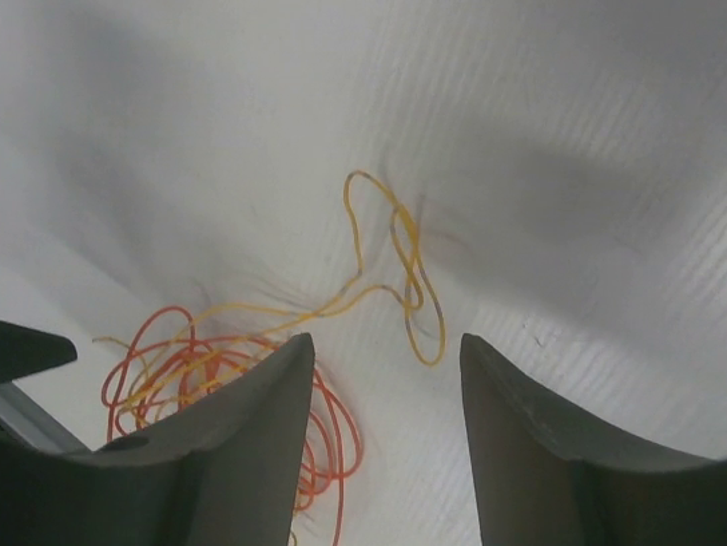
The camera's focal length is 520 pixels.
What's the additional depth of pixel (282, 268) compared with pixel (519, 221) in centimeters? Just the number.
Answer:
5.0
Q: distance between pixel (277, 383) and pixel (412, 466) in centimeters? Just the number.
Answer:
14.4
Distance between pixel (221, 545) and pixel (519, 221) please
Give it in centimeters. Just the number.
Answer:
14.6
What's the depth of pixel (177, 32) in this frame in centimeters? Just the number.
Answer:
22.8
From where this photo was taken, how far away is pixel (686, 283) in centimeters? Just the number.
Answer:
16.3
